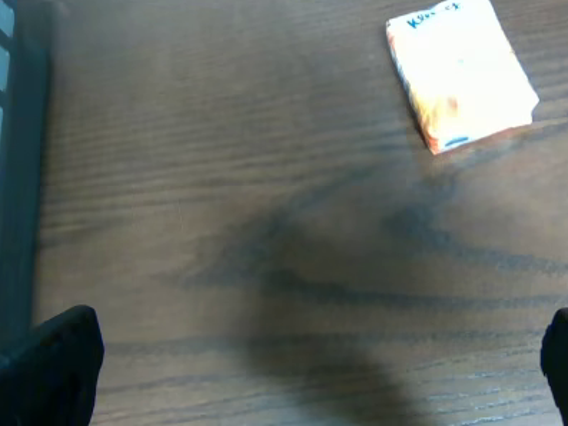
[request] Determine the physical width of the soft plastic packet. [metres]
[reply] about 0.054 m
